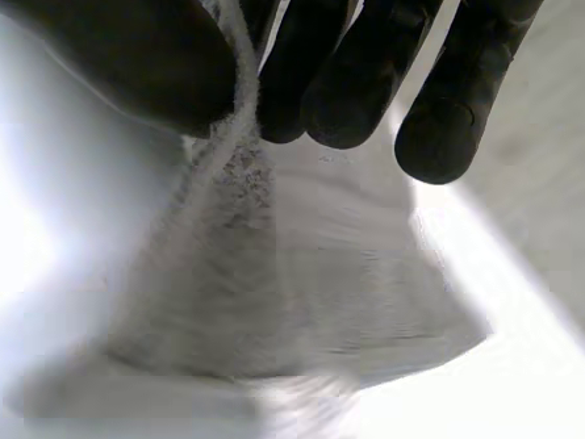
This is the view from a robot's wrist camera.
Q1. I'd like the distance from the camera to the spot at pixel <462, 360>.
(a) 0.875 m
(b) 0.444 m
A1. b

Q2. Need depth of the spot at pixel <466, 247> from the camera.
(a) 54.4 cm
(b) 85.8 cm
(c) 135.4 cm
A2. a

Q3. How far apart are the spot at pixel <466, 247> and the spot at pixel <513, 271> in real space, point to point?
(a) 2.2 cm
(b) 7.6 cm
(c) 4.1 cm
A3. b

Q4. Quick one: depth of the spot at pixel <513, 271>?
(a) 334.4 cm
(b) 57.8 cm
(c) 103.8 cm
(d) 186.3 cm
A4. b

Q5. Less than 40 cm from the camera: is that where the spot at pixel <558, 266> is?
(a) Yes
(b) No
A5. b

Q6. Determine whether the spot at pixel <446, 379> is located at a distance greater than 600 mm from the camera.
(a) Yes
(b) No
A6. b

